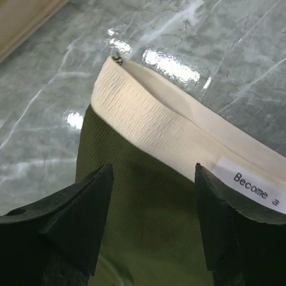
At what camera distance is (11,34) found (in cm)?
18.2

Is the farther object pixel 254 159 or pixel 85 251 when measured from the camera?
pixel 254 159

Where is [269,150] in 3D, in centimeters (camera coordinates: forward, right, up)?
(15.8, 8.9, -0.5)

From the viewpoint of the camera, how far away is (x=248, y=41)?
0.151 m

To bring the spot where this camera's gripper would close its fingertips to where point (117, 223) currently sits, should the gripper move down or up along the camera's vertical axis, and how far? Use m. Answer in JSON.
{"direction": "down", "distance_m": 0.043}

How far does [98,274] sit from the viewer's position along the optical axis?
7.44 inches

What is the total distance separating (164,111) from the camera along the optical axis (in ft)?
0.526

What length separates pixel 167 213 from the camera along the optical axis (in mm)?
180

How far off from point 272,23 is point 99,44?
12.3 cm

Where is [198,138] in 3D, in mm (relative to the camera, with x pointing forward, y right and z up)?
(163, 39, 4)

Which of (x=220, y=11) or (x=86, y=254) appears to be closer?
(x=86, y=254)

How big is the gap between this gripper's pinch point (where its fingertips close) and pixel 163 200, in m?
0.040

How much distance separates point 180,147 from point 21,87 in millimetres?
146

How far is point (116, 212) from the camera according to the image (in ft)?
0.584

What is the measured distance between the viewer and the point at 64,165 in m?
0.208

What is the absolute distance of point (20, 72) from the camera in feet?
0.671

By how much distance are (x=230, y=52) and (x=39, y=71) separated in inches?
5.97

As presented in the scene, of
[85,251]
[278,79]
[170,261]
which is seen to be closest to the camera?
[85,251]

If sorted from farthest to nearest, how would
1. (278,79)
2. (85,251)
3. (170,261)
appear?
(170,261) > (278,79) > (85,251)

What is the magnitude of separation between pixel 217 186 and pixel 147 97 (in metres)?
0.080

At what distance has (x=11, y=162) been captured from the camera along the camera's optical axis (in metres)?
0.224

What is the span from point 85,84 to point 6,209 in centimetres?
14.7

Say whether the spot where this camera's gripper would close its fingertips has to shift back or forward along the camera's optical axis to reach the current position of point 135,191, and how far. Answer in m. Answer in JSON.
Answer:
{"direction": "forward", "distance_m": 0.029}

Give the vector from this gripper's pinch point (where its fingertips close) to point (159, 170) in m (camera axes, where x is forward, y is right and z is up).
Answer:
(0.024, 0.006, -0.003)

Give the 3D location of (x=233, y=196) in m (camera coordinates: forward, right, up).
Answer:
(0.091, 0.036, -0.021)

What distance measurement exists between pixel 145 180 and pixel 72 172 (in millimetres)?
69
